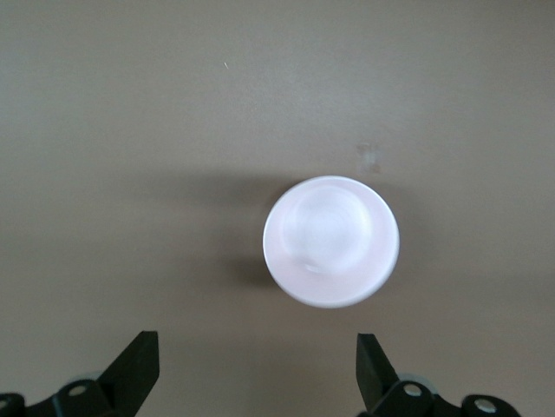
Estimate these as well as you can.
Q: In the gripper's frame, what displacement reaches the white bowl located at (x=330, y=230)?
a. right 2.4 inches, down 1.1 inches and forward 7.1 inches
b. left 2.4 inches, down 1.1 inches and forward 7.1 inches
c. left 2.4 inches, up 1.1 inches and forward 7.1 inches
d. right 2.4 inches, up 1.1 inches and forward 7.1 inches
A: d. right 2.4 inches, up 1.1 inches and forward 7.1 inches
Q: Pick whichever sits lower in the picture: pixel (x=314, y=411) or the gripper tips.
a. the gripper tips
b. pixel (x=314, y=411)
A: b. pixel (x=314, y=411)
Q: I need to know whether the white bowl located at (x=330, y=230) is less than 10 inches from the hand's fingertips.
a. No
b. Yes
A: b. Yes
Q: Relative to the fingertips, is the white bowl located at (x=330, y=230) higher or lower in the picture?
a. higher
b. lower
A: a. higher
